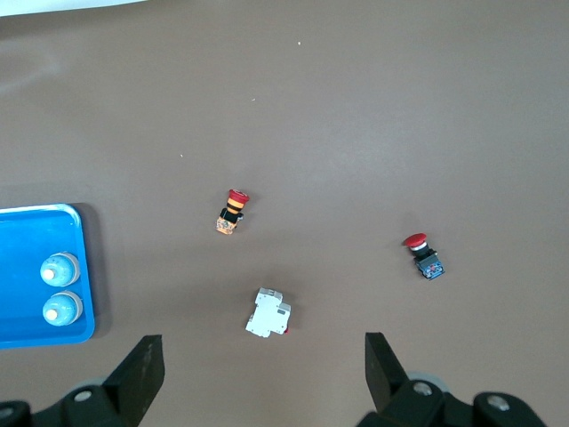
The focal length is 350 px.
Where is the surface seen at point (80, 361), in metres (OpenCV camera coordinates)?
(-0.409, 0.291, 0.676)

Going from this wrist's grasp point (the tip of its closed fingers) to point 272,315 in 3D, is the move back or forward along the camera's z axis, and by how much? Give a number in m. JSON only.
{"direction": "forward", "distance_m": 0.449}

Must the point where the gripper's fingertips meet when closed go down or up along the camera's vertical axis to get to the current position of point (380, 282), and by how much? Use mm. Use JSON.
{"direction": "down", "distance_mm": 65}

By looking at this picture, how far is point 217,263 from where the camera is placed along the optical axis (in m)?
0.647

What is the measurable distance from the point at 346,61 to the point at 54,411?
62.7cm

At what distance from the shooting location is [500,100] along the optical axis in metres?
0.598

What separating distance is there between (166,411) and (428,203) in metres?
0.644

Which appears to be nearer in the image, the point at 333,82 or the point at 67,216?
the point at 333,82

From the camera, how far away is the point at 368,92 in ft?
1.996

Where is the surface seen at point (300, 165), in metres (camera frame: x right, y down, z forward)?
(0.026, -0.090, 0.625)

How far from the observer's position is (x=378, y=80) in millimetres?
606

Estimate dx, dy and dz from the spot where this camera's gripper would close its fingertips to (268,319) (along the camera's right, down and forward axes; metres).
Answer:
(-0.022, 0.128, 0.450)

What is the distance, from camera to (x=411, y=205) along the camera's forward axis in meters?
0.621

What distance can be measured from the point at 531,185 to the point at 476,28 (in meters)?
0.293

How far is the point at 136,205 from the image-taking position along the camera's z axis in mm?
645

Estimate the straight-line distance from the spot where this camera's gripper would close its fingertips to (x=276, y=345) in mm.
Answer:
526

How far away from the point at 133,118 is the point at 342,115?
1.256 feet

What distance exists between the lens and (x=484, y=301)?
0.629 metres

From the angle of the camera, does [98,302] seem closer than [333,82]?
No

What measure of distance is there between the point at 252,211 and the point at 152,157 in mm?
211

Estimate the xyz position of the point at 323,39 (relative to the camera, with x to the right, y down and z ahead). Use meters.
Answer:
(0.065, -0.310, 0.605)

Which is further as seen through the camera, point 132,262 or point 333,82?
point 132,262

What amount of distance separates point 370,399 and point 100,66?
80.4 cm

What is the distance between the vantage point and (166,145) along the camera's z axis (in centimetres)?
63.3

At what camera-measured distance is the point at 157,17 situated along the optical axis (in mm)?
615
